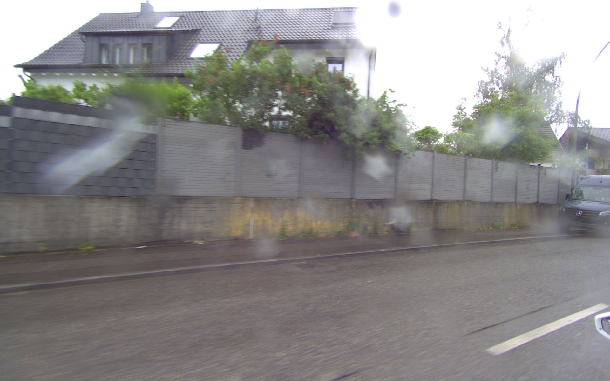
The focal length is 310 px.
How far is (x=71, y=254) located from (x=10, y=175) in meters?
1.81

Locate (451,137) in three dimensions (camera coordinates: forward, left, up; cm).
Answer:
(1290, -595, 217)

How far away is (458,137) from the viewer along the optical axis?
13328 millimetres

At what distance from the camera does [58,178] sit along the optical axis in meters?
6.38

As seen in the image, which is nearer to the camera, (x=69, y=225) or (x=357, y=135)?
(x=69, y=225)

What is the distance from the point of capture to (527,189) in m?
15.3

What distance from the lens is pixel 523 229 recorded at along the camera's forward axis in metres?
13.3

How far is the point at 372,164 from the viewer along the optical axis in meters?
10.6

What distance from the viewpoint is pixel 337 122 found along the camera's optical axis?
9226 millimetres

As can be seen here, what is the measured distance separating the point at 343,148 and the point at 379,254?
11.3ft

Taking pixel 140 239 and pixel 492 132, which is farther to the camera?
pixel 492 132

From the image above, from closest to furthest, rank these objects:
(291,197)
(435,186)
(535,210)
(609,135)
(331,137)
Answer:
(291,197) < (331,137) < (435,186) < (535,210) < (609,135)

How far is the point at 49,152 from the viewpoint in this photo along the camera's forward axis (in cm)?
628

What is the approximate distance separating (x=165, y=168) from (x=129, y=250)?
6.32 ft

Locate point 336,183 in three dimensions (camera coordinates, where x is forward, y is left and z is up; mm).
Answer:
(9840, -906, 285)

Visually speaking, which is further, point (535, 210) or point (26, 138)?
point (535, 210)

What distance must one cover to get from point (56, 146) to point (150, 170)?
176 centimetres

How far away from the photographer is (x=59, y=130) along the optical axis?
6.36m

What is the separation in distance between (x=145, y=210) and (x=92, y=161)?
56.4 inches

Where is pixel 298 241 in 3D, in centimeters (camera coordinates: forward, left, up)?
(863, 25, -129)

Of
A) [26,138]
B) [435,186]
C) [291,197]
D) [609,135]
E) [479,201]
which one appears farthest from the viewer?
[609,135]

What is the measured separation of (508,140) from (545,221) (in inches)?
194

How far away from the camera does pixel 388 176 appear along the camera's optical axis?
10.9 metres
